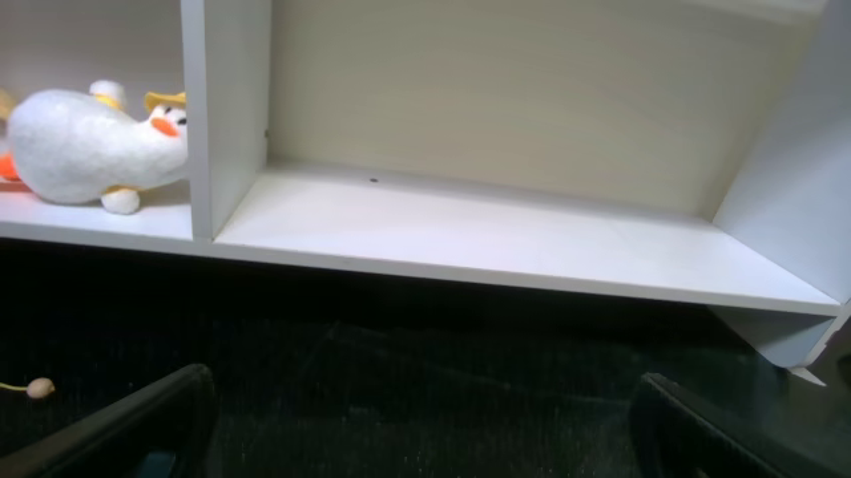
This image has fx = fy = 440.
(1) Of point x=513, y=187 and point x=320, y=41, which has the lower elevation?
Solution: point x=513, y=187
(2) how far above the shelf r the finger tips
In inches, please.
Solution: 3.1 inches
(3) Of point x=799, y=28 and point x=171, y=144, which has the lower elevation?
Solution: point x=171, y=144
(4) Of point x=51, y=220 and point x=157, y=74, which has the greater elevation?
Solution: point x=157, y=74
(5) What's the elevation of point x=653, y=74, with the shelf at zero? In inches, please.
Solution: 5.8 inches
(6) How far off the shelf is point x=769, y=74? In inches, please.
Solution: 6.7 inches
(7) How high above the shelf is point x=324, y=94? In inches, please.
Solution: 2.8 inches
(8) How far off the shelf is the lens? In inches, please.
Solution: 5.9 inches
